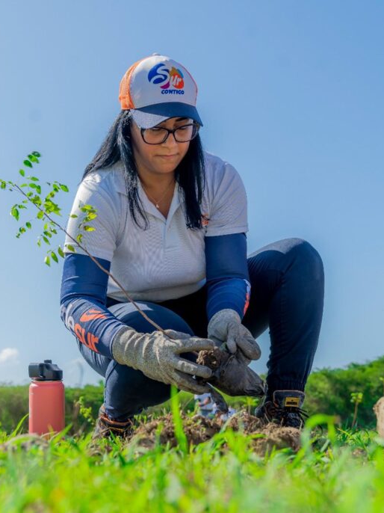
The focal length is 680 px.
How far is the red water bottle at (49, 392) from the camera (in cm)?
345.5
